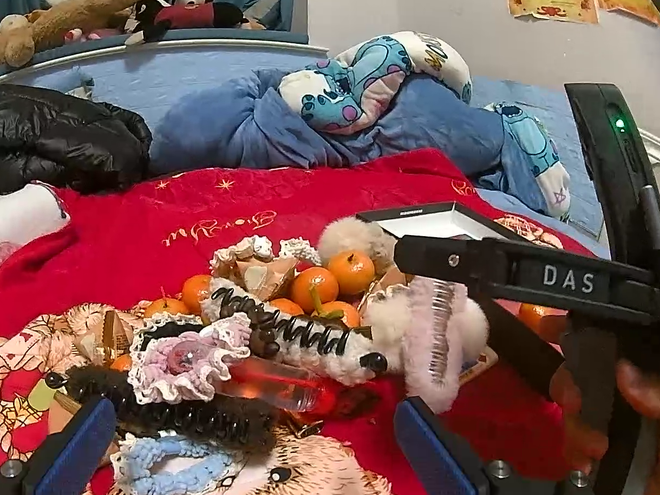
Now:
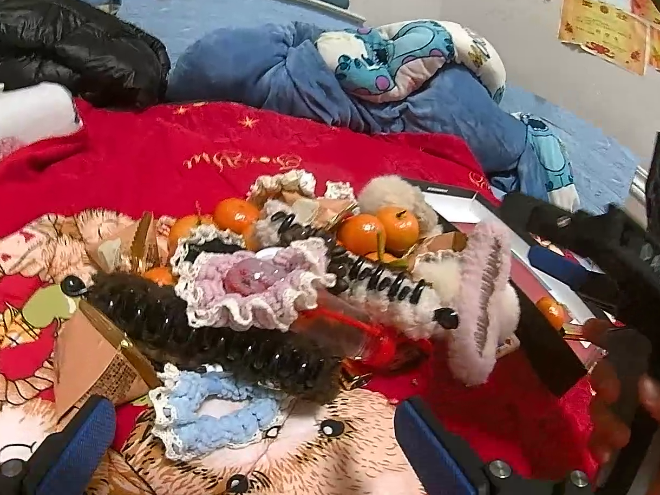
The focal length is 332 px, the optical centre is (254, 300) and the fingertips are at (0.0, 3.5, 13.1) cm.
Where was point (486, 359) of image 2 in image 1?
[446, 387]
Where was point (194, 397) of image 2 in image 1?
[146, 458]
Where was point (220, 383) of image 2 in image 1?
[178, 444]
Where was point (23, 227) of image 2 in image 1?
[23, 328]
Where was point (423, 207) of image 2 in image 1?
[382, 241]
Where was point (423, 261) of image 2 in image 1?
[374, 301]
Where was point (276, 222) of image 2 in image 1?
[217, 299]
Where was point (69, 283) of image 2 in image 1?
[50, 378]
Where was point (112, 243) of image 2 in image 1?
[89, 337]
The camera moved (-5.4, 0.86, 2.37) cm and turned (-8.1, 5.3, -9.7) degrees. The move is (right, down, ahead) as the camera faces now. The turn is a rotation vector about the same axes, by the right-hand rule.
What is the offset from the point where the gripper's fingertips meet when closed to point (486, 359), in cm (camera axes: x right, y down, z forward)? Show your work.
In image 1: (446, 387)
Lens distortion: too large to triangulate
Depth by eye ~ 17.4 cm
Right of the camera ~ 15.0 cm
Down from the camera ~ 3.9 cm
From the fingertips = (right, down, depth) - fingertips = (15.0, 3.9, 17.4) - (0.0, 3.5, 13.1) = (15.0, 0.4, 4.3) cm
Would closing now pinch that exact spot? no
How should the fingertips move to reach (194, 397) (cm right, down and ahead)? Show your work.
In image 1: (146, 458)
Lens distortion: too large to triangulate
Depth by eye ~ 12.5 cm
Right of the camera ~ -2.3 cm
Down from the camera ~ 3.8 cm
From the fingertips = (right, down, depth) - fingertips = (-2.3, 3.8, 12.5) - (0.0, 3.5, 13.1) = (-2.3, 0.3, -0.6) cm
Would closing now pinch that exact spot? maybe
